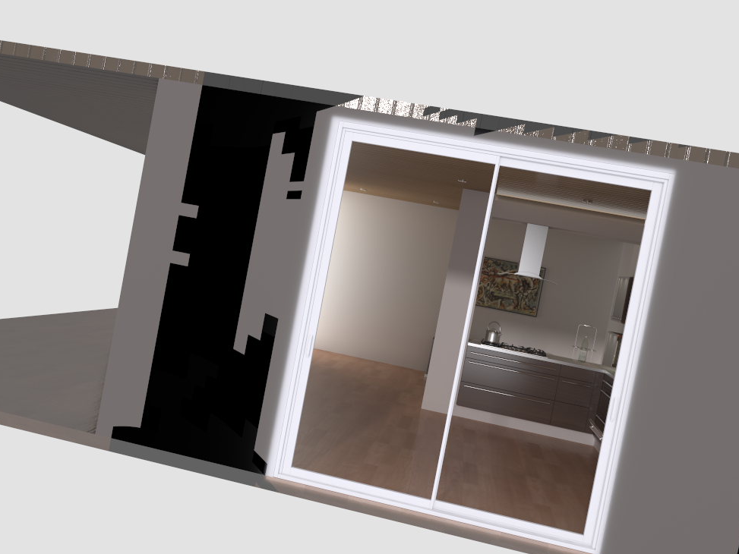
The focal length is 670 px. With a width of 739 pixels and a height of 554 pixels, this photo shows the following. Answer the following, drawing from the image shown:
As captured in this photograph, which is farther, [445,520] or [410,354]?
[410,354]

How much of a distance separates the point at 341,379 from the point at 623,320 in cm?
371

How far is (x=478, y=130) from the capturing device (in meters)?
4.64

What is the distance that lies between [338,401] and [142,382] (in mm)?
3053

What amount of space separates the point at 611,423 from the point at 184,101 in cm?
379

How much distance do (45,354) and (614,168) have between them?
6.04 m

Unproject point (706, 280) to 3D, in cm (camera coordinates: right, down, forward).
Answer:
(221, 2, 443)

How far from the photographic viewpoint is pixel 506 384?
793 centimetres

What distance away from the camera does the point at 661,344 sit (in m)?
4.47

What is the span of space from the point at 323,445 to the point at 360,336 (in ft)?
17.7

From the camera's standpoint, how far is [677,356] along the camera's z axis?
4461 mm

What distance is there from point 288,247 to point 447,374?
3.86 metres

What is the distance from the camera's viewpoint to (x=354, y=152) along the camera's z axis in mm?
6859

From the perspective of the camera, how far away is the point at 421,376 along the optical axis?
1049 centimetres

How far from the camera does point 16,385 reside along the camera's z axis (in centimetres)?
594

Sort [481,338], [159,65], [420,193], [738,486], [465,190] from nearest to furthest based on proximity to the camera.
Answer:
[738,486], [159,65], [465,190], [420,193], [481,338]

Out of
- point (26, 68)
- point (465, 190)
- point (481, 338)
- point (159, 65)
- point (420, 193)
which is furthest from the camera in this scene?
point (481, 338)

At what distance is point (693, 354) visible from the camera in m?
4.44

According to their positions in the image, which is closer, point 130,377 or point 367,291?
point 130,377

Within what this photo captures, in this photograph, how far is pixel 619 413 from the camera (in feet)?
14.9

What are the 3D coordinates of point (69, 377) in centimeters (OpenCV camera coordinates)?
(-291, 98, 653)

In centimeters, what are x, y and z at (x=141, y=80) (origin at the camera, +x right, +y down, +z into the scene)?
(-176, -152, 519)

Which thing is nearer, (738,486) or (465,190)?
(738,486)
